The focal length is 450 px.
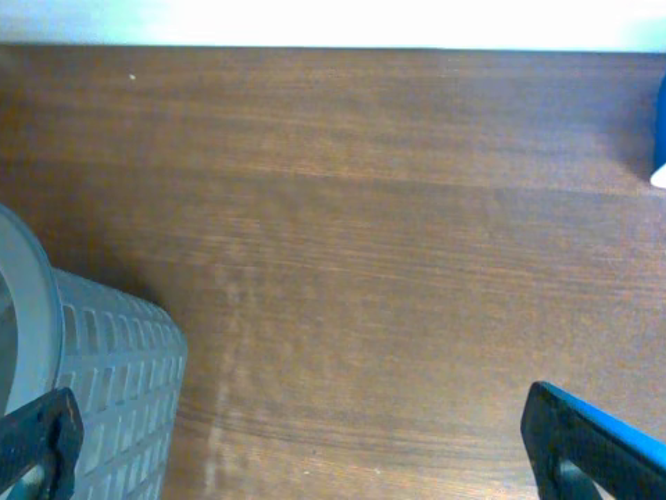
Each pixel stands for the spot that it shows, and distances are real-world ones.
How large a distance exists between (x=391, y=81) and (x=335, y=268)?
0.21 metres

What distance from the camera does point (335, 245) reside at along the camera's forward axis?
1.540 feet

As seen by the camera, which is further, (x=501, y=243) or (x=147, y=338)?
(x=501, y=243)

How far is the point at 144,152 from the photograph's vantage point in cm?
51.1

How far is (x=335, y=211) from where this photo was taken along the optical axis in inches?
18.75

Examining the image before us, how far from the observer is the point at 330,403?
0.44m

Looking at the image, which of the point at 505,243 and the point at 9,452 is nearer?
the point at 9,452

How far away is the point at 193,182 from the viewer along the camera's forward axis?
0.50 m

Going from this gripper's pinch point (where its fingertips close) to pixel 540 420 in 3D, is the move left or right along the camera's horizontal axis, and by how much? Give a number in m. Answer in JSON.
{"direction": "right", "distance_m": 0.047}

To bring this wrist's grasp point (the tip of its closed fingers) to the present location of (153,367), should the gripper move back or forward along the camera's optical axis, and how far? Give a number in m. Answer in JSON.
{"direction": "forward", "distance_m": 0.264}

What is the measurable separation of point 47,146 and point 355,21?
1.283 feet

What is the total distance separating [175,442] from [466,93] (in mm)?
472

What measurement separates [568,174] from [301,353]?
0.32 m

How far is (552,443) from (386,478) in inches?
15.00

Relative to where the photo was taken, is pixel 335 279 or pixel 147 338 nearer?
pixel 147 338

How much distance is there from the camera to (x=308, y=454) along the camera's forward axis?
1.419 feet

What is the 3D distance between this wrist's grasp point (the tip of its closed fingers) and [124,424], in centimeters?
27.3

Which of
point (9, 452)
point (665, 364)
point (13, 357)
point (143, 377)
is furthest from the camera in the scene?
point (13, 357)

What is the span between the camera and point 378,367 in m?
0.44

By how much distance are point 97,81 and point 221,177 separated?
0.695ft

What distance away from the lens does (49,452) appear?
0.08m

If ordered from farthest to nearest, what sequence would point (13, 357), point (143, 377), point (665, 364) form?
point (13, 357) → point (665, 364) → point (143, 377)

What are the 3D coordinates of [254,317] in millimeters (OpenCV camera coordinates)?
(-82, 70, 462)

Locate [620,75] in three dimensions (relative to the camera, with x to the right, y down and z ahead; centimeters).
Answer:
(29.3, -17.8, 47.4)

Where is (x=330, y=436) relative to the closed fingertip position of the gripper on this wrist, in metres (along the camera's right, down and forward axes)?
(0.004, 0.146, 0.339)

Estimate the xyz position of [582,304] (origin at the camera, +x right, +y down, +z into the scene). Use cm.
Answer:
(23.4, 5.2, 43.7)

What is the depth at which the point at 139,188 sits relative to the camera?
0.50m
